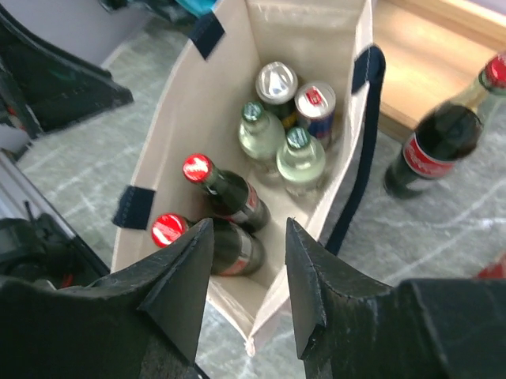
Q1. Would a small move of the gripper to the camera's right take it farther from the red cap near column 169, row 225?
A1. yes

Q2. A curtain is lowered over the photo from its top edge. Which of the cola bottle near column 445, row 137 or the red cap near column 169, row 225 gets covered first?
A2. the cola bottle

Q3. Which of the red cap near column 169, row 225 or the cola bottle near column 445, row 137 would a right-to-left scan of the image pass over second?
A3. the red cap

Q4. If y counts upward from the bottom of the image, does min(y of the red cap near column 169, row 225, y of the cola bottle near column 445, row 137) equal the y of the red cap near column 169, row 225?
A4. yes

